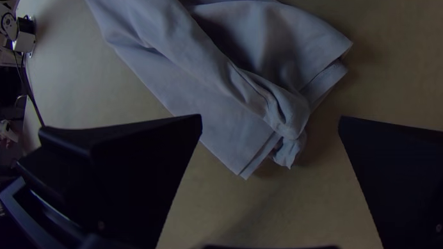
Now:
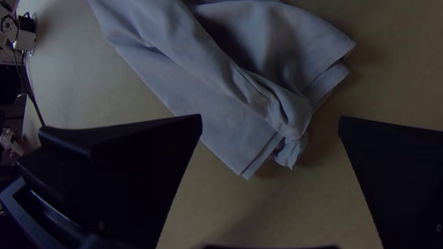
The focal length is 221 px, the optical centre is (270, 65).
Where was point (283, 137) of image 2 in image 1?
[281, 137]
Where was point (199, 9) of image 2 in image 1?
[197, 9]
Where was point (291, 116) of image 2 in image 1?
[289, 116]
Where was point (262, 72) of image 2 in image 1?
[260, 71]
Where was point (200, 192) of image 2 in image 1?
[199, 193]
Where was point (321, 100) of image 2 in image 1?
[319, 100]
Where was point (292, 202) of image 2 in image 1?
[291, 202]
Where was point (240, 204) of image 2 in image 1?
[239, 204]
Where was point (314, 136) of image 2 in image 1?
[312, 136]
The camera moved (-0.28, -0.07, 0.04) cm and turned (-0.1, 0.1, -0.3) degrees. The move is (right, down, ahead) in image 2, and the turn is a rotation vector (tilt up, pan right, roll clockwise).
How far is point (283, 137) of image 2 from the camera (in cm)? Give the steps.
Match in image 1: (281, 137)
Lens distortion: small
With the camera's turn undone = (281, 137) rotated by (0.1, -0.1, 0.3) degrees = (280, 137)
Parallax in x = 280 - 283 = -3 px, too small to triangulate
Depth by eye ≈ 21.7 cm
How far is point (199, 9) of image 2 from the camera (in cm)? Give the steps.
Match in image 1: (197, 9)
Lens distortion: too large to triangulate
Depth by eye ≈ 22.1 cm
